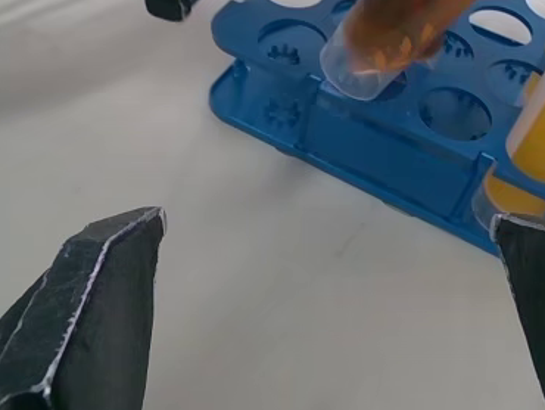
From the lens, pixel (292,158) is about 10.2 inches away.
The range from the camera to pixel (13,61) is 10.7 inches.
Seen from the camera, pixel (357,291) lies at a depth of 8.9 inches.
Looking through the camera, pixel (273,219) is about 9.5 inches away.
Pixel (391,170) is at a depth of 9.3 inches.
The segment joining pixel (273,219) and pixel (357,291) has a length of 1.8 inches.
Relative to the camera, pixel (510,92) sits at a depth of 9.2 inches.
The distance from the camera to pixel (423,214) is 9.4 inches.
